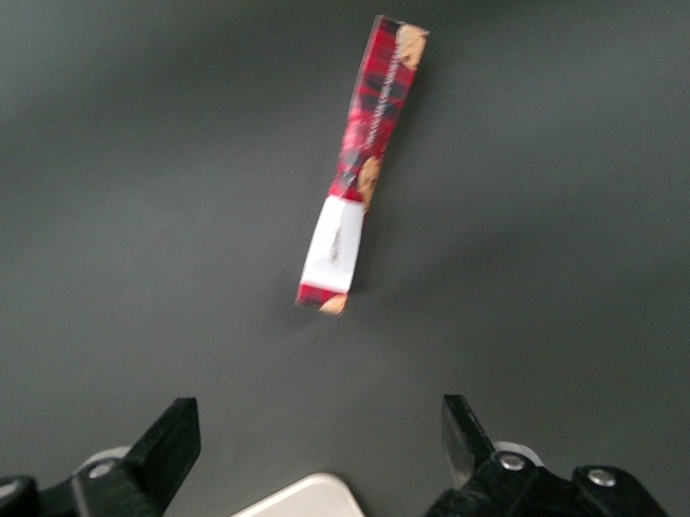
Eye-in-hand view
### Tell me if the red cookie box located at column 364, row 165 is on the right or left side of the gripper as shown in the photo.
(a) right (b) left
(a)

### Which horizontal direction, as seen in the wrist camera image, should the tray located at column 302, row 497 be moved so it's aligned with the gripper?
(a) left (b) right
(b)

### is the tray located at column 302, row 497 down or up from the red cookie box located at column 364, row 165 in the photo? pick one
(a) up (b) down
(b)

